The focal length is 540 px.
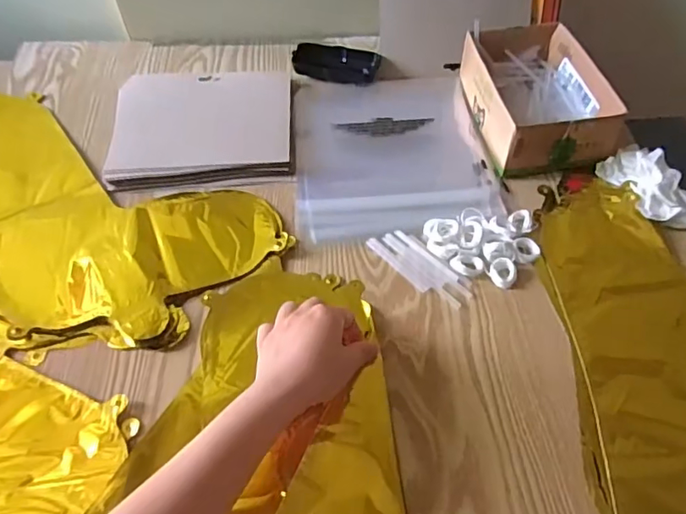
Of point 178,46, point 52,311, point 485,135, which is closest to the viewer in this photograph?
point 52,311

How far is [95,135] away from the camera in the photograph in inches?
26.06

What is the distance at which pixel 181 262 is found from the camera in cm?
52.4

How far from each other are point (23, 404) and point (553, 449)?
41.4cm

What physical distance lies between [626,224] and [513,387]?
22.6cm

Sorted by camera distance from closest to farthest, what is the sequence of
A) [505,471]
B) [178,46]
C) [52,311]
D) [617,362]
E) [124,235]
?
1. [505,471]
2. [617,362]
3. [52,311]
4. [124,235]
5. [178,46]

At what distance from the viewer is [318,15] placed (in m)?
0.874

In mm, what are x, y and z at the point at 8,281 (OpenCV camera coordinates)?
(-311, 22, 527)

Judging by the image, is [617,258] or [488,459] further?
[617,258]

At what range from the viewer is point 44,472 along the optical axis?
408mm

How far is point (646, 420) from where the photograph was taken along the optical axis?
416mm

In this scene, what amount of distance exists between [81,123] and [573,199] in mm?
576

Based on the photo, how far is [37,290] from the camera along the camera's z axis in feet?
1.690

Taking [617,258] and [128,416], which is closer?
[128,416]

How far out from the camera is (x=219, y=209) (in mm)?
568

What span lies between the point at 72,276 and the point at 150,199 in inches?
4.41

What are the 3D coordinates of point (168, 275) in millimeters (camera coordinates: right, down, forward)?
(-161, 17, 514)

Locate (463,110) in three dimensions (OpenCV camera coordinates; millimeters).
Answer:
(151, -183, 667)

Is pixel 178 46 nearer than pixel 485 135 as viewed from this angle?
No

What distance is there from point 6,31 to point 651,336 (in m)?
1.379

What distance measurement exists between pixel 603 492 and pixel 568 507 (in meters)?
0.030

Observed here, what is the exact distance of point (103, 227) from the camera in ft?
1.845

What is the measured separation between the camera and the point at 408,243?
1.749 ft
